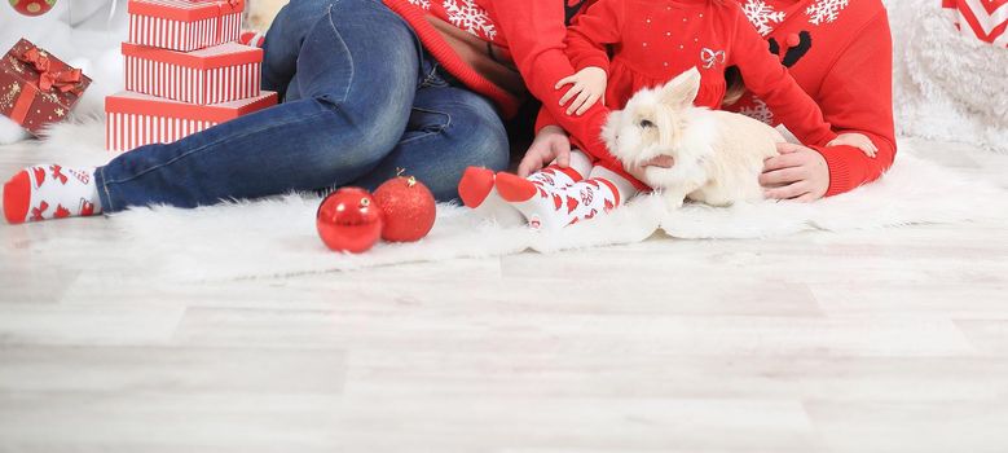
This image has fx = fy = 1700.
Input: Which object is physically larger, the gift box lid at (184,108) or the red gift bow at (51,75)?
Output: the gift box lid
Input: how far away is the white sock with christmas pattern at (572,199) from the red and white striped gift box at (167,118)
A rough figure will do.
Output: roughly 0.7m
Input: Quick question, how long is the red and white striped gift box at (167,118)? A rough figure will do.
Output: roughly 0.3m
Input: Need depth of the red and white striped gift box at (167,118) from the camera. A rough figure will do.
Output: roughly 2.6m
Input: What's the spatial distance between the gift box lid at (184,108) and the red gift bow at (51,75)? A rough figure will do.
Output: roughly 0.3m
